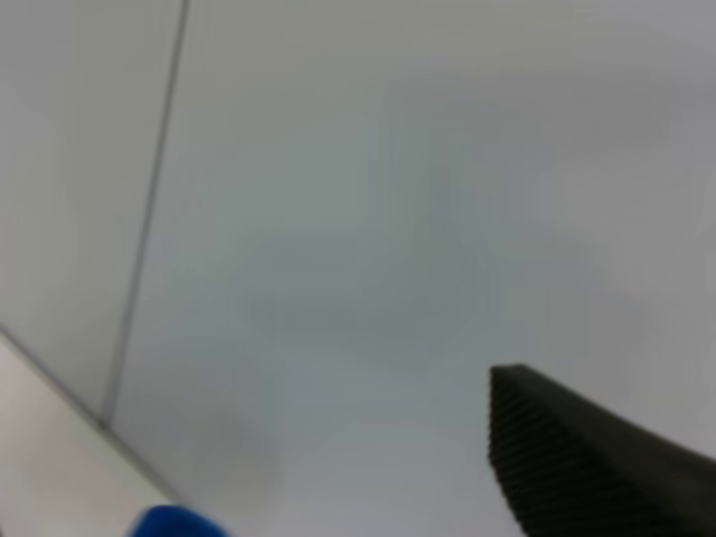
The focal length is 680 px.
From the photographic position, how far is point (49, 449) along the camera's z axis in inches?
17.61

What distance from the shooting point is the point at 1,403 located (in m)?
0.455

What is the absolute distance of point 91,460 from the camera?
0.450 metres

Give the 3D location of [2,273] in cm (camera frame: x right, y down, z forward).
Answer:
(-28.6, 0.3, 55.1)

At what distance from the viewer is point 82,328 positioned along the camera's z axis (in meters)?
0.510

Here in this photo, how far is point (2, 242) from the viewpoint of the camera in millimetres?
552

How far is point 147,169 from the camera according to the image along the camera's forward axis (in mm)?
479

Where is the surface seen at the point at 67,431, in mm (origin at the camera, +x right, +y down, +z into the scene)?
(-194, 107, 456)

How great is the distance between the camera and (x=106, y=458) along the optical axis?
0.454 meters

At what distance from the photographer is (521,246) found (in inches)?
13.51

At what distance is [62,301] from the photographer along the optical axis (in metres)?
0.520

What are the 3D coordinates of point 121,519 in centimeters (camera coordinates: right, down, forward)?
(-15.1, 15.8, 43.5)
